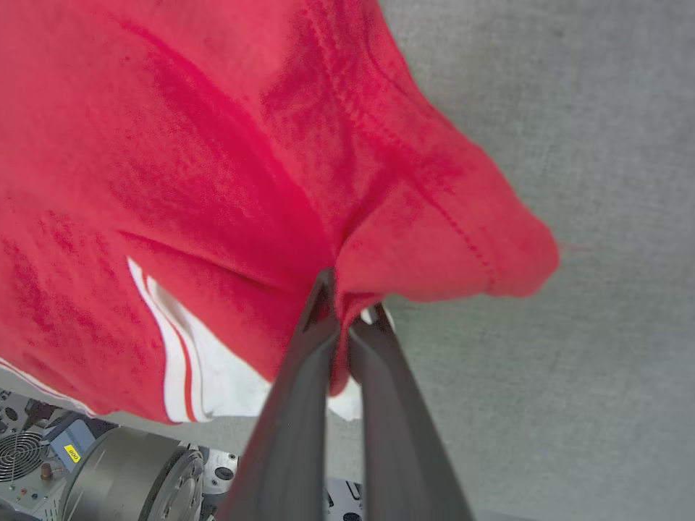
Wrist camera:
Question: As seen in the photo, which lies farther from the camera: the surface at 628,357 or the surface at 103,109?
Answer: The surface at 628,357.

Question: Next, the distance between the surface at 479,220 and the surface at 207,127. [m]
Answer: Around 0.097 m.

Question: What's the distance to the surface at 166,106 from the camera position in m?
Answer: Around 0.118 m.

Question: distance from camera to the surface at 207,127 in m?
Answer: Around 0.120 m.

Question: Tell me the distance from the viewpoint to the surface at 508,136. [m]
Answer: Around 0.115 m.

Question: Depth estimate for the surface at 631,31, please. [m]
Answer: Around 0.103 m.

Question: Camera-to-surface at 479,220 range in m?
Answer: Around 0.115 m.

